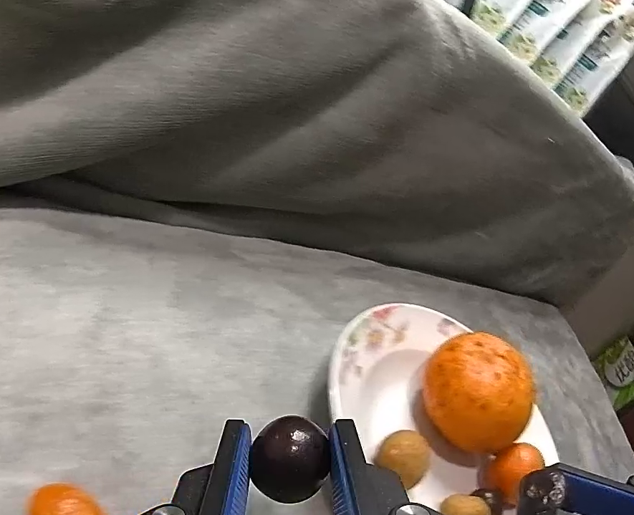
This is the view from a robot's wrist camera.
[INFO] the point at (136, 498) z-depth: 13.9 centimetres.
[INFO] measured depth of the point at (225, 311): 23.2 centimetres.
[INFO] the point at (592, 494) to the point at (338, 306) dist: 19.0 centimetres.
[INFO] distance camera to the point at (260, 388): 20.8 centimetres.
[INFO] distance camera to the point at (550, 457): 23.9 centimetres.
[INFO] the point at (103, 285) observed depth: 20.2 centimetres.
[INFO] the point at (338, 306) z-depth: 28.3 centimetres.
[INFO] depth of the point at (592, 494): 13.3 centimetres.
